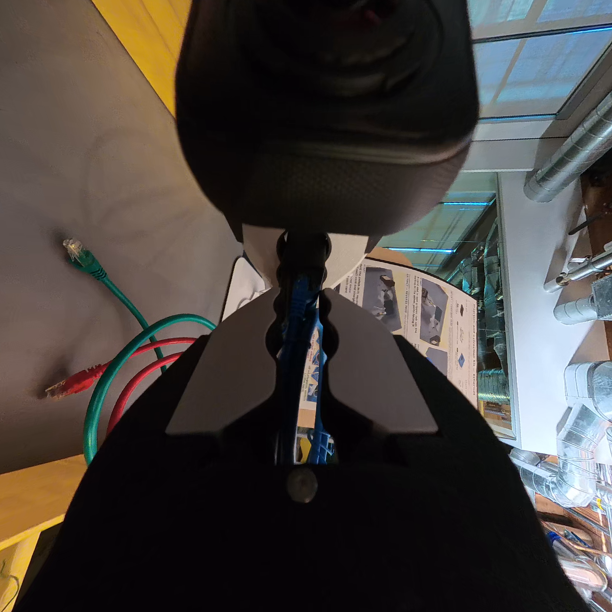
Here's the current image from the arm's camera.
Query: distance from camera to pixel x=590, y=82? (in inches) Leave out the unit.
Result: 92
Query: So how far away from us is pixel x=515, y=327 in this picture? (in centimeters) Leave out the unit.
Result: 250
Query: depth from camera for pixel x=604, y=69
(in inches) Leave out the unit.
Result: 88
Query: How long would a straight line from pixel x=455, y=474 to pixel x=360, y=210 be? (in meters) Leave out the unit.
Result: 0.06
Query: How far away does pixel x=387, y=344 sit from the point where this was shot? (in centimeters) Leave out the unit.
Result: 9
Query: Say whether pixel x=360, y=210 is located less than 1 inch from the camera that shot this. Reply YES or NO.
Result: NO.
